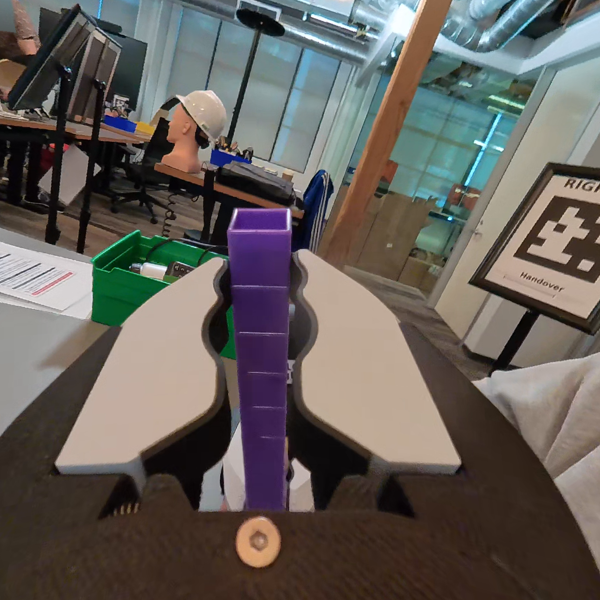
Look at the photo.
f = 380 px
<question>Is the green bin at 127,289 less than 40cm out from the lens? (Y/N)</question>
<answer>N.</answer>
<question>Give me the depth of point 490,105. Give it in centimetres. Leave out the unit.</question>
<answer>514.0</answer>
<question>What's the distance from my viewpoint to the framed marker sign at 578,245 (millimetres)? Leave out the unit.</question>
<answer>786</answer>
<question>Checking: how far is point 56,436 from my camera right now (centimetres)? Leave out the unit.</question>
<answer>6.4</answer>
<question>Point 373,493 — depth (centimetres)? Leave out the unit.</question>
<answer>6.2</answer>
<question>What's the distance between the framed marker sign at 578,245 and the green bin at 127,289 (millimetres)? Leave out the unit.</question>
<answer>837</answer>
